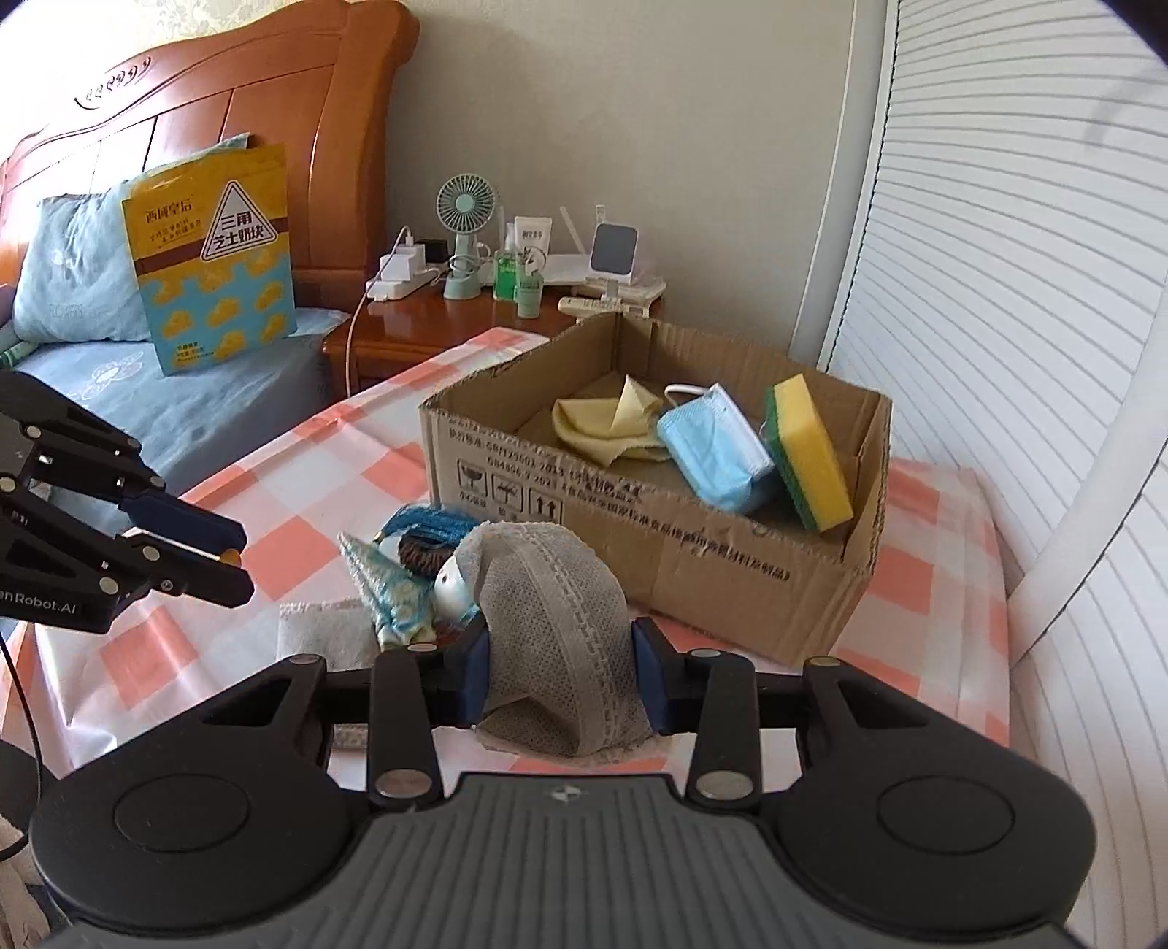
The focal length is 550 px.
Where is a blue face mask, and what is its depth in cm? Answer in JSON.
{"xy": [728, 466], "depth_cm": 32.4}
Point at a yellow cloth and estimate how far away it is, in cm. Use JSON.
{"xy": [606, 430], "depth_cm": 37.7}
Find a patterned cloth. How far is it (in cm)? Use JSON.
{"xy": [926, 627], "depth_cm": 28.5}
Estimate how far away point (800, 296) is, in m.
0.940
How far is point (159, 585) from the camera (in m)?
0.148
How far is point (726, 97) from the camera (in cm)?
73.9
